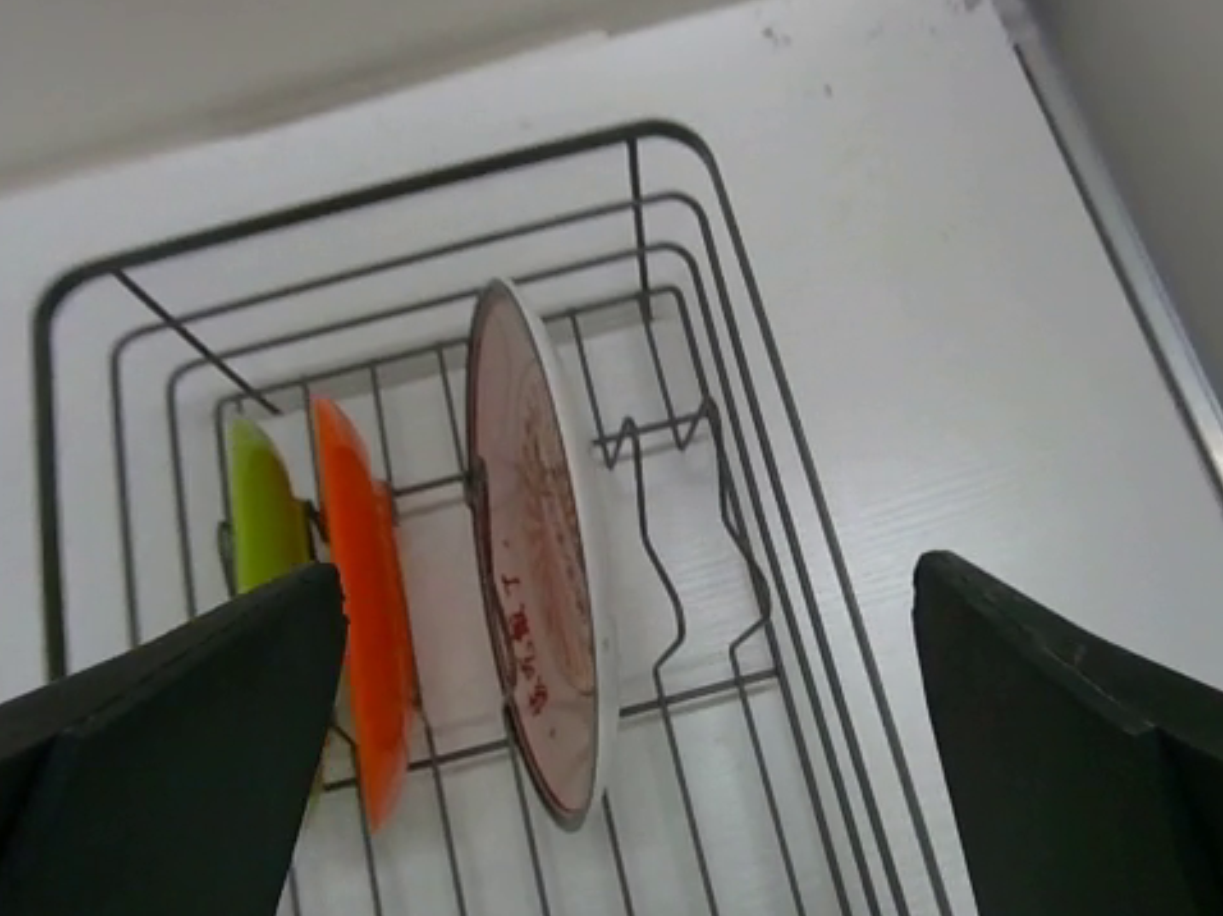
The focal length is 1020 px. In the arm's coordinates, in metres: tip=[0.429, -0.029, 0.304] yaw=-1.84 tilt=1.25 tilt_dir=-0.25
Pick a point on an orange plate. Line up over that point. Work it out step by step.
Orange plate: at (354, 502)
Going straight down, the gripper lands at: (706, 743)
Offset right in the picture ≈ -0.098 m
Offset up in the picture ≈ 0.059 m
Picture right, in the arm's axes = (cos(yaw), sin(yaw)) = (cos(-1.84), sin(-1.84)) = (-0.266, -0.964)
Picture up, in the arm's axes = (-sin(yaw), cos(yaw)) = (0.964, -0.266)
Move = offset right · picture right + offset up · picture up = -0.098 · (-0.266, -0.964) + 0.059 · (0.964, -0.266) = (0.083, 0.079) m
Goal = tip + move = (0.429, -0.029) + (0.083, 0.079) = (0.512, 0.050) m
Length of the move = √(0.083² + 0.079²) = 0.115 m
Already lined up (within 0.02 m)? 0.115 ≥ 0.02, so no
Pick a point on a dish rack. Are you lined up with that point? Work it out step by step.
Dish rack: at (750, 894)
Going straight down, the gripper lands at: (706, 743)
Offset right in the picture ≈ 0.015 m
Offset up in the picture ≈ -0.056 m
Picture right, in the arm's axes = (cos(yaw), sin(yaw)) = (cos(-1.84), sin(-1.84)) = (-0.266, -0.964)
Picture up, in the arm's axes = (-sin(yaw), cos(yaw)) = (0.964, -0.266)
Move = offset right · picture right + offset up · picture up = 0.015 · (-0.266, -0.964) + (-0.056) · (0.964, -0.266) = (-0.058, 0.000) m
Goal = tip + move = (0.429, -0.029) + (-0.058, 0.000) = (0.371, -0.029) m
Length of the move = √((-0.058)² + 0.000²) = 0.058 m
Lined up (within 0.02 m)? 0.058 ≥ 0.02, so no
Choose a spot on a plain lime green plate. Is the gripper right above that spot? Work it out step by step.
Plain lime green plate: at (267, 518)
Going straight down, the gripper lands at: (706, 743)
Offset right in the picture ≈ -0.125 m
Offset up in the picture ≈ 0.056 m
Picture right, in the arm's axes = (cos(yaw), sin(yaw)) = (cos(-1.84), sin(-1.84)) = (-0.266, -0.964)
Picture up, in the arm's axes = (-sin(yaw), cos(yaw)) = (0.964, -0.266)
Move = offset right · picture right + offset up · picture up = -0.125 · (-0.266, -0.964) + 0.056 · (0.964, -0.266) = (0.087, 0.106) m
Goal = tip + move = (0.429, -0.029) + (0.087, 0.106) = (0.516, 0.077) m
Length of the move = √(0.087² + 0.106²) = 0.137 m
Lined up (within 0.02 m)? 0.137 ≥ 0.02, so no
